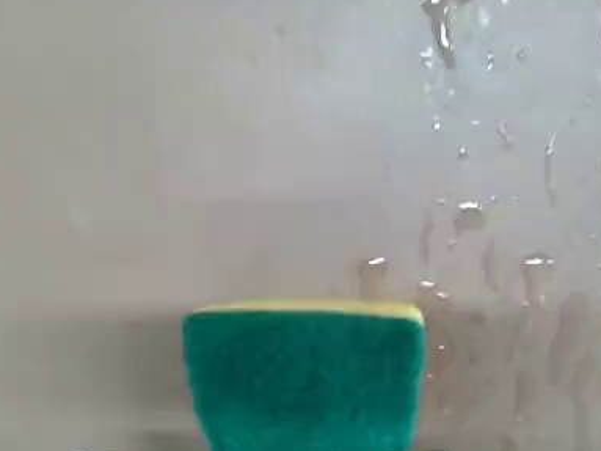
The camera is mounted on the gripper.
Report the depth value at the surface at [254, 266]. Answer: Approximately 0.194 m.
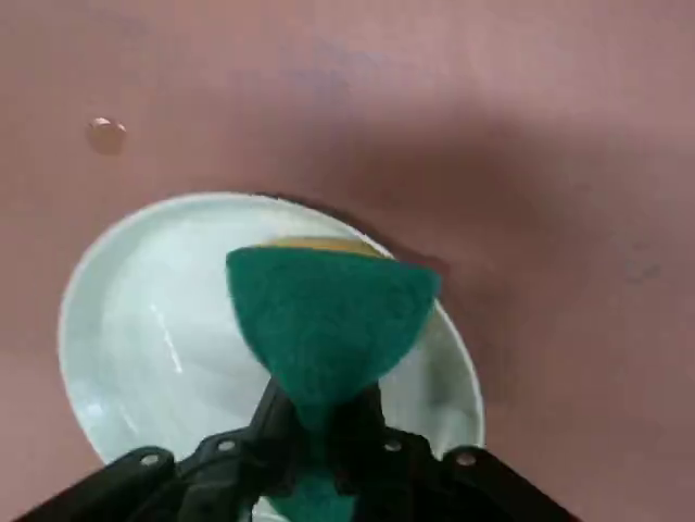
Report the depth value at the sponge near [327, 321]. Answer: Approximately 0.133 m.
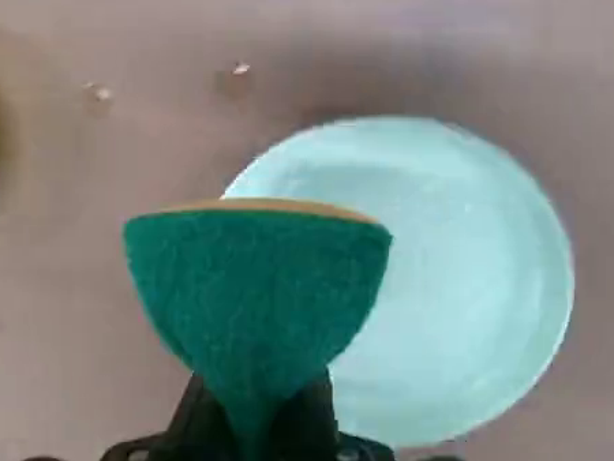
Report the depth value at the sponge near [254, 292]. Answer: Approximately 0.120 m.
